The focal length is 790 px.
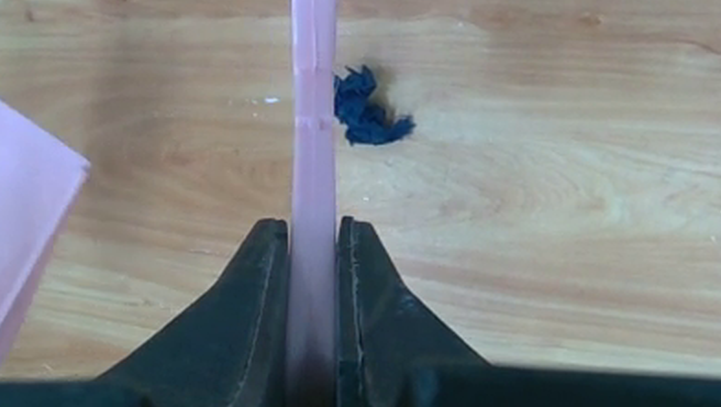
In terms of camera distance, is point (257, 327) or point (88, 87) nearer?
point (257, 327)

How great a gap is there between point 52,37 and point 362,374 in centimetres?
47.8

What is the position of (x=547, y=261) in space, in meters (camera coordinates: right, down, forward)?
(0.094, 0.028, 0.408)

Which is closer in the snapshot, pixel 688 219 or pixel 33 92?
pixel 688 219

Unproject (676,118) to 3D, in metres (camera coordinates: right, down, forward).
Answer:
(0.149, -0.041, 0.381)

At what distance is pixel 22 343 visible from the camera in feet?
1.734

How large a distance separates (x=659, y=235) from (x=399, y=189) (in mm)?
131

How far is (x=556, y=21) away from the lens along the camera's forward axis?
1.291 ft

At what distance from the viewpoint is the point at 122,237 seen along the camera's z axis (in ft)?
1.619

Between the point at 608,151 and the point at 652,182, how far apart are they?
2.5 cm

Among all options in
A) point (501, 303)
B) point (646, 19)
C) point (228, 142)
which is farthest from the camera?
point (228, 142)

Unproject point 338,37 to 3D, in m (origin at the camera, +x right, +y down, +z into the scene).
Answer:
(-0.013, -0.092, 0.431)

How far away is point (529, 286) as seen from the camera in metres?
0.413

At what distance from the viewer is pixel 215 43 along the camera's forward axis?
0.457 meters

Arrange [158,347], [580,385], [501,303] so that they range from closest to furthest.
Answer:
[580,385]
[158,347]
[501,303]

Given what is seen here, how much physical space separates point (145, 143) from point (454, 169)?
19.3cm

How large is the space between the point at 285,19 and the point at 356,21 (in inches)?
1.71

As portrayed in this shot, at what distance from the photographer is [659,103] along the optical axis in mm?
383

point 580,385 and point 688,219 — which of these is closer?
point 580,385

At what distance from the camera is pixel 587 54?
0.391 metres

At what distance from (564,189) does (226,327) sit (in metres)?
0.331

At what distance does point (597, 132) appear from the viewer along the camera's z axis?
0.394 metres

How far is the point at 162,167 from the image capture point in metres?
0.478
